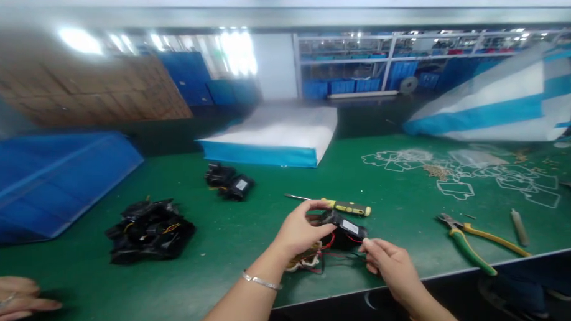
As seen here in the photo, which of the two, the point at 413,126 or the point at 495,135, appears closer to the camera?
the point at 495,135

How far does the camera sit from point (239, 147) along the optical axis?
658mm

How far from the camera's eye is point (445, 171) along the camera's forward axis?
1.720 feet

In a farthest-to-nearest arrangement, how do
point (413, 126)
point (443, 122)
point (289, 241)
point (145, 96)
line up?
point (145, 96) > point (413, 126) > point (443, 122) > point (289, 241)

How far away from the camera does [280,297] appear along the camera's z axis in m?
0.29

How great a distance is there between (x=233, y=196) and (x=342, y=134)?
418.3cm

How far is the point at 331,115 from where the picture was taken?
864mm

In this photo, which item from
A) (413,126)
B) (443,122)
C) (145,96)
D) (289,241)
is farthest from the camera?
(145,96)

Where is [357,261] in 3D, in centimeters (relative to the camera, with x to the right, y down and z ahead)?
(12.8, 23.9, 31.2)

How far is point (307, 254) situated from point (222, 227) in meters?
0.20

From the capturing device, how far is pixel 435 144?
69.0 centimetres

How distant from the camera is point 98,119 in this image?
220.3cm

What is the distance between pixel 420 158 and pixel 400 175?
0.506ft

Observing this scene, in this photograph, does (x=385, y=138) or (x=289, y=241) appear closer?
(x=289, y=241)

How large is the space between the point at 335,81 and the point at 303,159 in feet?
13.41

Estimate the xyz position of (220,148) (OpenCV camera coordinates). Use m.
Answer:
(-0.203, -0.049, 0.686)

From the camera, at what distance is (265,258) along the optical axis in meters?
0.26

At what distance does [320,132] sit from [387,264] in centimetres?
52.6

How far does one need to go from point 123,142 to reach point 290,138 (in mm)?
515

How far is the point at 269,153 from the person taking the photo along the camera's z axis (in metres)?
0.63

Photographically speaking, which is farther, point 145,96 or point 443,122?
point 145,96

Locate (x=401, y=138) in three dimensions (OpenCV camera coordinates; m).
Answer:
(0.483, -0.123, 0.778)

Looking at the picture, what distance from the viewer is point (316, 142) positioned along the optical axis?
1.958 ft
